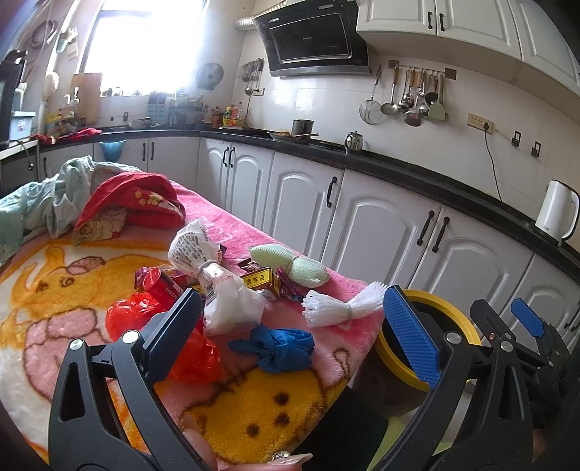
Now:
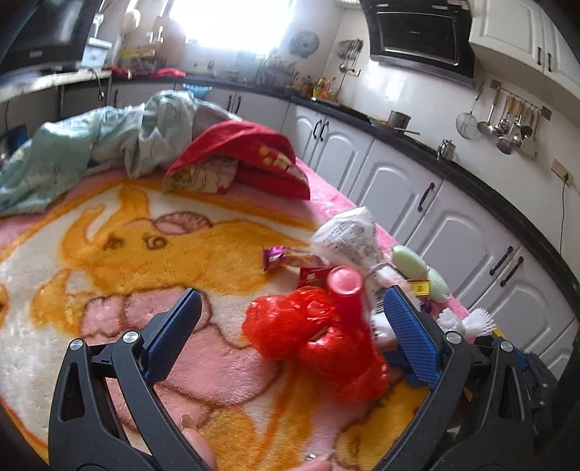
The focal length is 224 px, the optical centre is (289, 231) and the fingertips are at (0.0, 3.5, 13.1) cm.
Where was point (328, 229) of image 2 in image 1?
[173, 245]
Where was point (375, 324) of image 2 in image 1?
[205, 314]
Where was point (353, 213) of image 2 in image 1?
[188, 227]
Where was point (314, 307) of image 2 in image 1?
[144, 304]
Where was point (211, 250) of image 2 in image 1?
[101, 281]
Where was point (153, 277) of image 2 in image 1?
[64, 304]
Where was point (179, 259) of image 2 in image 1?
[81, 290]
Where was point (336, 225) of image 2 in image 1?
[177, 240]
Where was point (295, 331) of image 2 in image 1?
[132, 322]
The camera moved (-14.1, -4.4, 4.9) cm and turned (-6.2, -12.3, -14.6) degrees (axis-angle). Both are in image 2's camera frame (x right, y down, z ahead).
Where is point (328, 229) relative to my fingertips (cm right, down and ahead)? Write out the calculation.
In image 1: (173, 245)
Lens distortion: too large to triangulate
Depth by eye: about 26.0 cm
Right of the camera = (x - centre x) * depth / focal length = (328 - 289) * 26.0 / 224 = 4.5 cm
Down from the camera = (y - centre y) * depth / focal length = (229 - 231) * 26.0 / 224 = -0.2 cm
Offset = (right, down, depth) - fingertips = (4.5, -0.2, 26.0) - (0.0, 3.5, 13.1) = (4.5, -3.7, 12.9) cm
Between the fingers? no
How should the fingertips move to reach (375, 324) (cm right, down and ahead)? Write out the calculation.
In image 1: (205, 314)
Lens distortion: too large to triangulate
Depth by eye: about 19.0 cm
Right of the camera: about 8.2 cm
Down from the camera: about 9.0 cm
Offset = (right, down, depth) - fingertips = (8.2, 9.0, 19.0) - (0.0, 3.5, 13.1) = (8.2, 5.5, 5.9) cm
Between the fingers? no
